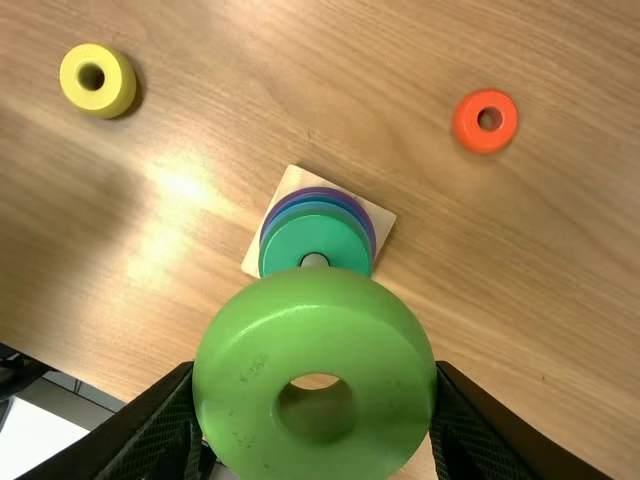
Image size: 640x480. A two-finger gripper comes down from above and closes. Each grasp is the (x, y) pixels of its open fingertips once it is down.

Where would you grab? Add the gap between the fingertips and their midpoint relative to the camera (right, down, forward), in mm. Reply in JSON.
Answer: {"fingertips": [[464, 79], [492, 167]], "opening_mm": 65, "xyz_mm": [118, -84, 276]}

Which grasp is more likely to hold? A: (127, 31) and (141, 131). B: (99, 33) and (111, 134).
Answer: B

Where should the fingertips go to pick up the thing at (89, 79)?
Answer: [[87, 129], [123, 37]]

